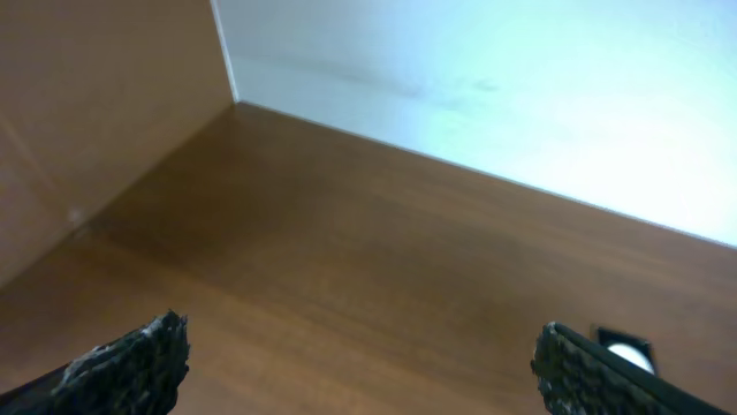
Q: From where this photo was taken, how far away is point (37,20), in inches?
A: 17.8
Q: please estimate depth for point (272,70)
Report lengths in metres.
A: 0.757
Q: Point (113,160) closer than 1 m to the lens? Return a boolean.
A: True
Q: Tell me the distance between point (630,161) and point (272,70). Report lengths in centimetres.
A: 67.7
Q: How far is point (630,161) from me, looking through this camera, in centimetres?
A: 61.4
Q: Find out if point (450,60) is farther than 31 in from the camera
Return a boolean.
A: False
